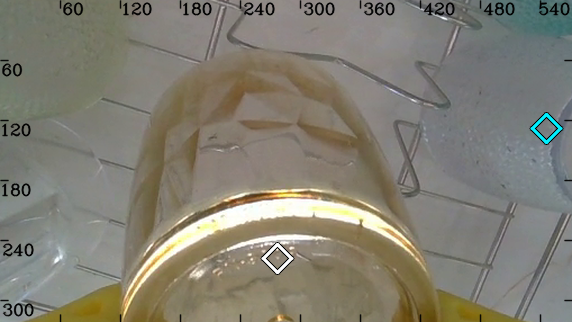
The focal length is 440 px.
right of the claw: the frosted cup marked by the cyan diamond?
Yes
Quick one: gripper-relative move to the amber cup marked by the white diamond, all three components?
0.0 inches left / 1.0 inches up / 0.5 inches back
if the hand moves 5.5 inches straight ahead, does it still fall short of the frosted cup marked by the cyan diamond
No
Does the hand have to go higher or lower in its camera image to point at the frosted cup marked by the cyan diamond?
Up
